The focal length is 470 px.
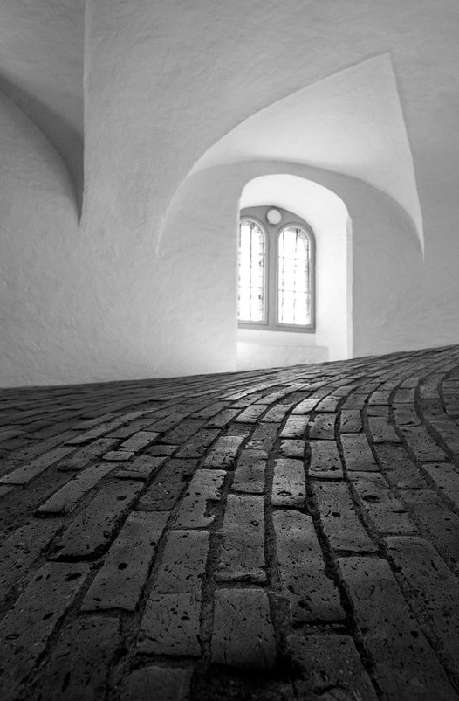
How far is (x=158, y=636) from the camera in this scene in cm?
94

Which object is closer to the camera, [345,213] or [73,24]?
[73,24]

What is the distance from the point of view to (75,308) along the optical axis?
20.4 ft

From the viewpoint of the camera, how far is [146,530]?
135 cm

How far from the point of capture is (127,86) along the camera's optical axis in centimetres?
546

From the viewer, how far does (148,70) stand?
5410 millimetres

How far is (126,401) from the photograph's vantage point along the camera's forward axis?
327cm

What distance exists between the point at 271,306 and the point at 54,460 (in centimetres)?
751

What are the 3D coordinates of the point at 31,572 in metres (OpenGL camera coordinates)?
(-0.48, -0.54, -1.15)

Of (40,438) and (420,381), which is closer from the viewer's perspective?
(40,438)

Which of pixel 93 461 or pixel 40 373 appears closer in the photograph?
pixel 93 461

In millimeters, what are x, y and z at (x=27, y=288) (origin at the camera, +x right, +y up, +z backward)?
(-2493, 770, -5825)

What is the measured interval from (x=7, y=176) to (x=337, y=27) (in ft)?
14.1

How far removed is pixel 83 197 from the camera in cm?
611

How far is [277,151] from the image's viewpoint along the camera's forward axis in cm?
786

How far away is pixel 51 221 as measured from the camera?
236 inches

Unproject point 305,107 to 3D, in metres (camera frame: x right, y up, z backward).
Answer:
(1.11, 3.52, -6.88)

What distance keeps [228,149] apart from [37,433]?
6.08 metres

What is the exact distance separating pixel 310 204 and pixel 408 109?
8.15 ft

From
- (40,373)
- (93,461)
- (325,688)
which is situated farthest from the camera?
(40,373)

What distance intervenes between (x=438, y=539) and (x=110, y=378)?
18.6 ft

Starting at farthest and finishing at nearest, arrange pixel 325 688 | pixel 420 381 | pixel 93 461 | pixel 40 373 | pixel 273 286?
pixel 273 286, pixel 40 373, pixel 420 381, pixel 93 461, pixel 325 688

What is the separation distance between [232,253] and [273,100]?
235 cm
